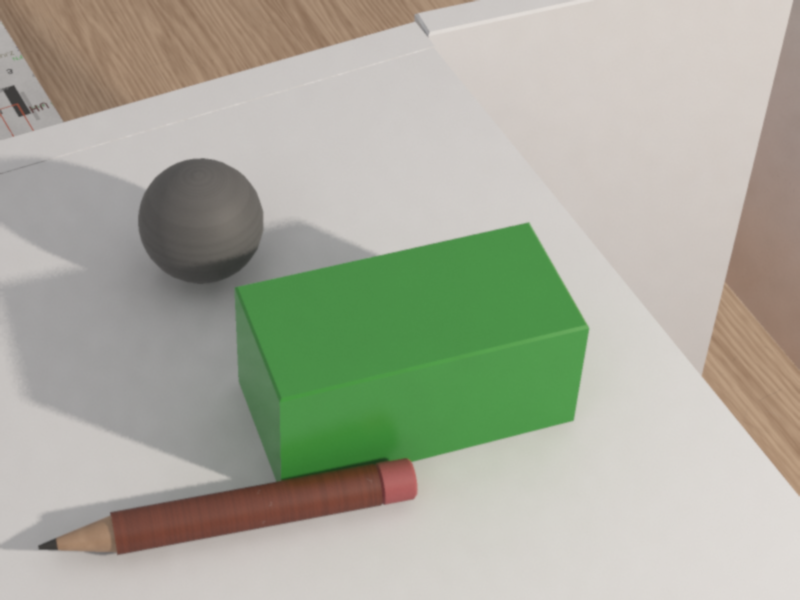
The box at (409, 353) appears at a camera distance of 49.7 centimeters.
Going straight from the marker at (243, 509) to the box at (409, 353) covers 6.4 centimeters.
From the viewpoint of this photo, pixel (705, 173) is 78.6 centimeters away.
